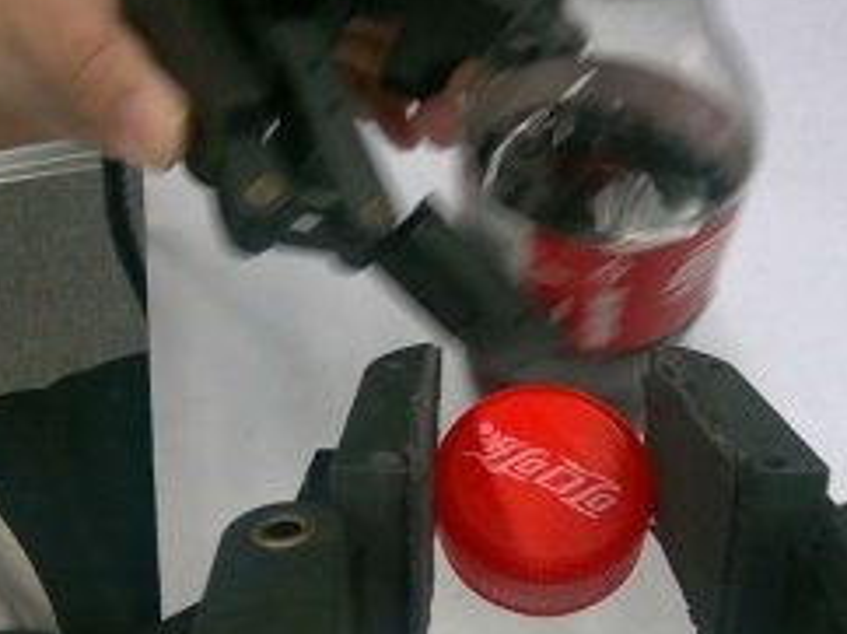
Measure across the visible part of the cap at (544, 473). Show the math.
Real size ≈ 2.9 cm
Opposite edges: (544, 387), (544, 614)
Size in the image = 614 − 387 = 227 px
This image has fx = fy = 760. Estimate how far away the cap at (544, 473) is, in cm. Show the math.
Distance from the camera = focal length × real size ÷ size in the image = 760 × 2.9 ÷ 227 = 9.7 cm
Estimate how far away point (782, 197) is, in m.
0.380
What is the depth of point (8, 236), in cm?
120.6
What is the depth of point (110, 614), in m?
0.348
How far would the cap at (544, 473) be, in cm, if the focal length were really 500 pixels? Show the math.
Distance from the camera = focal length × real size ÷ size in the image = 500 × 2.9 ÷ 227 = 6.4 cm
